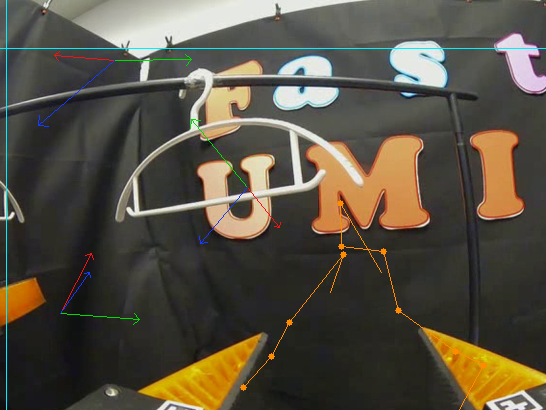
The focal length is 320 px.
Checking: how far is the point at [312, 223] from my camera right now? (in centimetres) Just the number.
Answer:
98.0
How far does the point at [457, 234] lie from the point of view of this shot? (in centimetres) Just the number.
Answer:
79.4
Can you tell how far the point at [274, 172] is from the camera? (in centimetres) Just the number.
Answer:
106.7
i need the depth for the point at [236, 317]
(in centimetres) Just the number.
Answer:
106.8
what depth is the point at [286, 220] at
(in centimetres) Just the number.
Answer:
101.6
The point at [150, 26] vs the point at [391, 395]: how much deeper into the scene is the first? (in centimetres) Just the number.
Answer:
63.8
